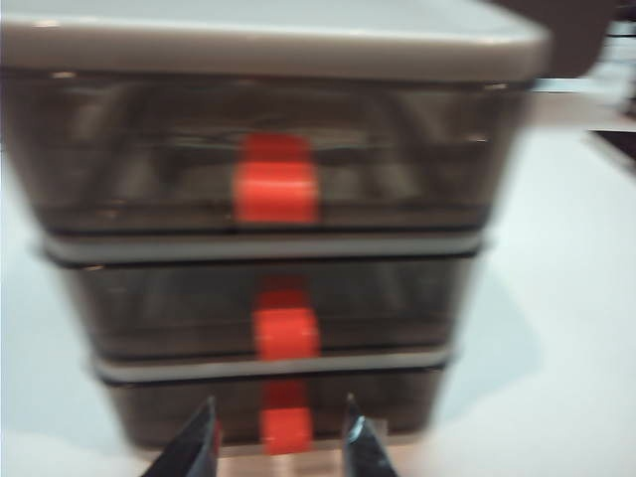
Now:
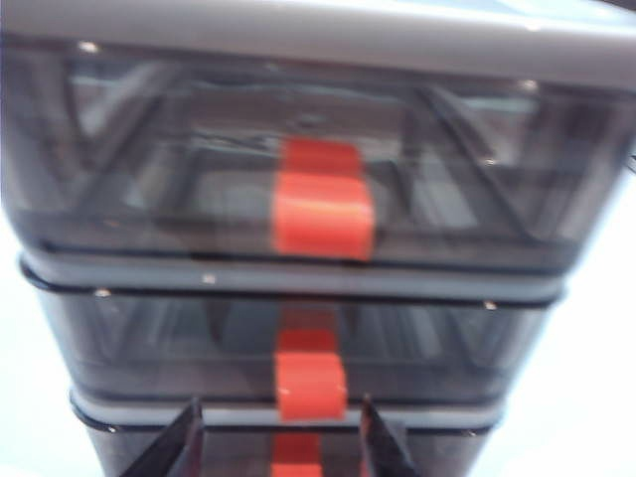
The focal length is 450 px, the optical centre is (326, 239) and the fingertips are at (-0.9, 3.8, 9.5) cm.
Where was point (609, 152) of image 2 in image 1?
[502, 131]
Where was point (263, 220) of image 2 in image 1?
[234, 200]
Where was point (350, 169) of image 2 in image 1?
[300, 155]
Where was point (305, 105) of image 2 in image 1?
[265, 106]
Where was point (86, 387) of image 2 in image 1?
[102, 350]
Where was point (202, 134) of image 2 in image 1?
[180, 134]
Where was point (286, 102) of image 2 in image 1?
[253, 104]
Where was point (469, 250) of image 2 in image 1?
[402, 214]
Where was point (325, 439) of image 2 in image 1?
[306, 383]
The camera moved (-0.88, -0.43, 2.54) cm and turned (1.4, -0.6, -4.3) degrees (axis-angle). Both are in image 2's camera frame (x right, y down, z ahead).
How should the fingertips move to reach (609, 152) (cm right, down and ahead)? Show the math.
In image 1: (502, 131)
Lens distortion: small
With the camera's turn undone = (502, 131) rotated by (-1.4, 0.6, 4.3) degrees = (514, 156)
Shift in x = 514 - 609 = -95 px
Pixels from centre = 514 - 326 = 188 px
Depth = (focal length · move right - pixels from centre · move ahead) / shift = (450 · (-0.88) - 188 · 2.54) / (-95) = (-396 - 477.52) / (-95) = -873.52 / (-95) = 9.2 cm
Right of the camera = (x - centre x) · depth / focal length = (609 - 326) · 9.2 / 450 = 5.8 cm
Down from the camera = (y - centre y) · depth / focal length = (152 - 239) · 9.2 / 450 = -1.8 cm
From the fingertips = (right, down, depth) - fingertips = (5.8, -1.8, 9.2) - (-0.9, 3.8, 9.5) = (6.7, -5.6, -0.3) cm
Would the fingertips close on that exact spot? no
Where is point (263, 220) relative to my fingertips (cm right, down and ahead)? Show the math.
In image 1: (234, 200)
Lens distortion: small
With the camera's turn undone = (234, 200) rotated by (-1.4, 0.6, 4.3) degrees = (242, 205)
Shift in x = 242 - 263 = -21 px
Pixels from centre = 242 - 326 = -84 px
Depth = (focal length · move right - pixels from centre · move ahead) / shift = (450 · (-0.88) - (-84) · 2.54) / (-21) = (-396 - (-213.36)) / (-21) = -182.64 / (-21) = 8.7 cm
Right of the camera = (x - centre x) · depth / focal length = (263 - 326) · 8.7 / 450 = -1.2 cm
Down from the camera = (y - centre y) · depth / focal length = (220 - 239) · 8.7 / 450 = -0.4 cm
From the fingertips = (right, down, depth) - fingertips = (-1.2, -0.4, 8.7) - (-0.9, 3.8, 9.5) = (-0.3, -4.2, -0.8) cm
Would the fingertips close on that exact spot? no
